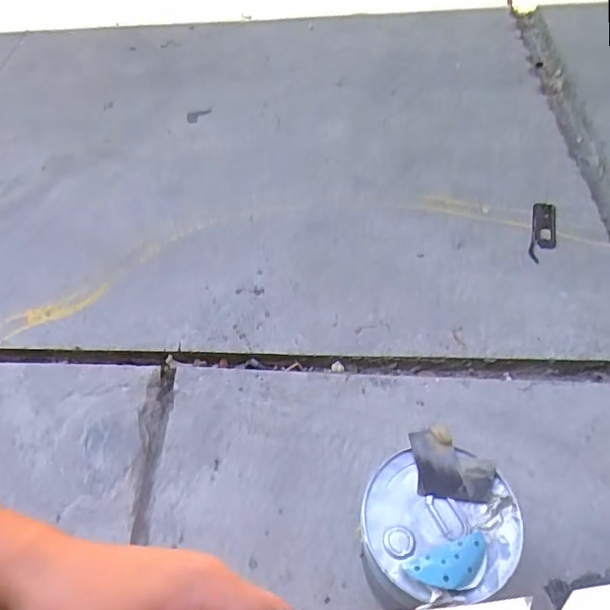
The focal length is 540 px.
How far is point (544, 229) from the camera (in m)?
1.72
